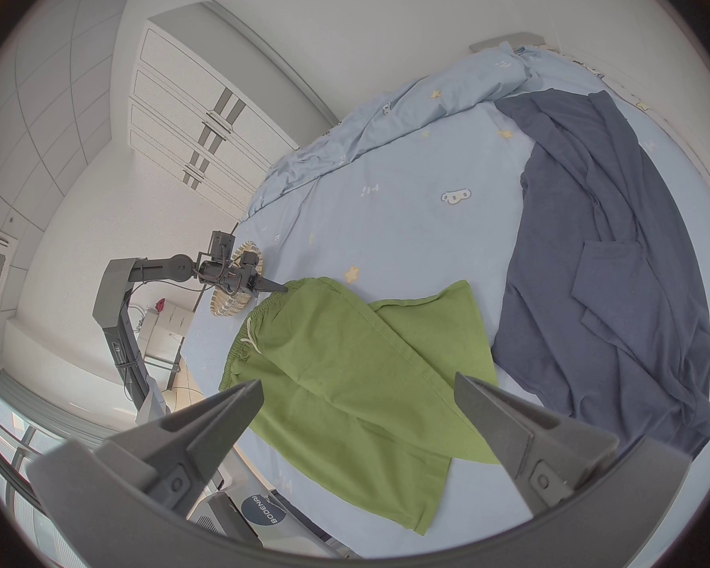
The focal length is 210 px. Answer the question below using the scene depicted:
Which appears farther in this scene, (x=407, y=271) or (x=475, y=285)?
(x=407, y=271)

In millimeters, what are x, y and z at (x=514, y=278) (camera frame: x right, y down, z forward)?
(185, -6, 203)

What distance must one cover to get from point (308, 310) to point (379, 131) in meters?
0.590

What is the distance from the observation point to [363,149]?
602mm

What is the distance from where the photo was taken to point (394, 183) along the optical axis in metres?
0.440

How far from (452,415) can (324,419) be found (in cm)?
18.6

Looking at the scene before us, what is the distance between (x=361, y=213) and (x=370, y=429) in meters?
0.414

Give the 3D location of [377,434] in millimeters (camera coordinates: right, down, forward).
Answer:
(29, 186, 221)

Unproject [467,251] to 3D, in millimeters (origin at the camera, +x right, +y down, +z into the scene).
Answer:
(160, -46, 270)

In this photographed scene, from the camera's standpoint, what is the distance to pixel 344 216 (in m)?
0.498

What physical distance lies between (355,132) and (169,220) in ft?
8.992

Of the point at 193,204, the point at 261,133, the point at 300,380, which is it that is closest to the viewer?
the point at 300,380

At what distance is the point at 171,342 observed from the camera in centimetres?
255.4

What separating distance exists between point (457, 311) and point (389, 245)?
0.593 ft

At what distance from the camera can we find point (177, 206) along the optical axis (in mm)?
1934

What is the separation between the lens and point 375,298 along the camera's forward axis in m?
0.332

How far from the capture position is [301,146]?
48.51 inches

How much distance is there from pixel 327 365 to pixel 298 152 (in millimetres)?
1188

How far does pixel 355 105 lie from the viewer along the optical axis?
1.286 meters

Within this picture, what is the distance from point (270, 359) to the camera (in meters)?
0.362

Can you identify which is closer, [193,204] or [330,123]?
[330,123]

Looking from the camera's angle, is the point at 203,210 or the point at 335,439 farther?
the point at 203,210

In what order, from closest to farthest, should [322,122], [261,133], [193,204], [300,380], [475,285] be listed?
[475,285], [300,380], [261,133], [322,122], [193,204]
